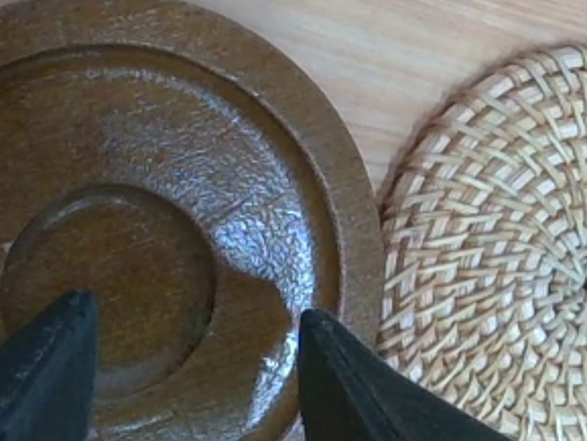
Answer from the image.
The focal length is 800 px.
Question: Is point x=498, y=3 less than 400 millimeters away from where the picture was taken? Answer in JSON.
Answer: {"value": true}

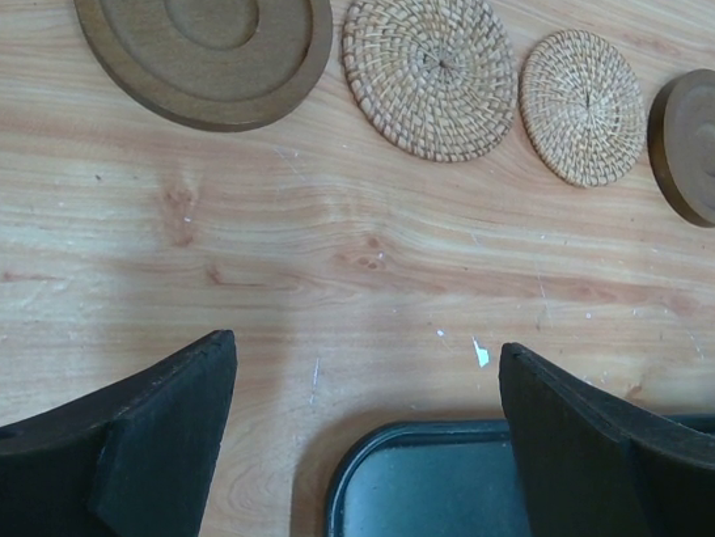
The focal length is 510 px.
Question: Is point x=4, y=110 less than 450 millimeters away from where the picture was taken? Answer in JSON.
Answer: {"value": true}

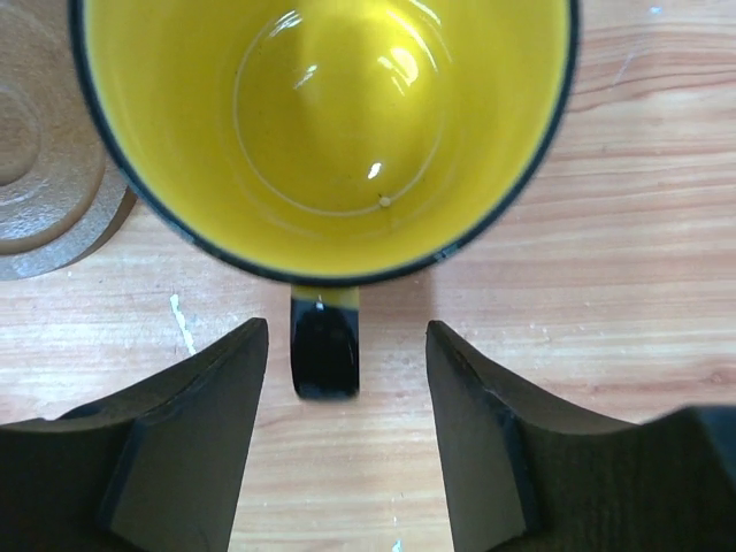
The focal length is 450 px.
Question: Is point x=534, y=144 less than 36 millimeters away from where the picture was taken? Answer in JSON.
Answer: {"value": false}

